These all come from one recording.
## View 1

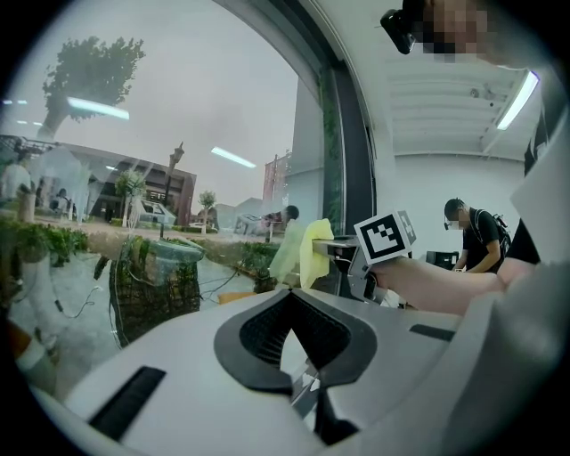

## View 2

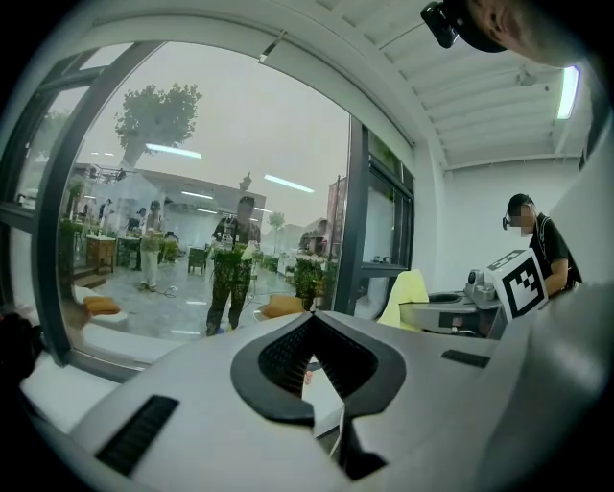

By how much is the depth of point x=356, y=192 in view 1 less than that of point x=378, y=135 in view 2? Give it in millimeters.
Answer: 346 mm
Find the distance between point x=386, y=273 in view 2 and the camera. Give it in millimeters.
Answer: 1003 mm
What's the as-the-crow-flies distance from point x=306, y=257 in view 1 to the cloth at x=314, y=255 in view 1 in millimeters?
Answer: 22 mm
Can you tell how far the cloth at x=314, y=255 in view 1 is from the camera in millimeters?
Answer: 292 mm
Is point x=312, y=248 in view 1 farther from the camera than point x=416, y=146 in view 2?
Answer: no
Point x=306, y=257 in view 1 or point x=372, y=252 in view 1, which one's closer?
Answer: point x=372, y=252 in view 1
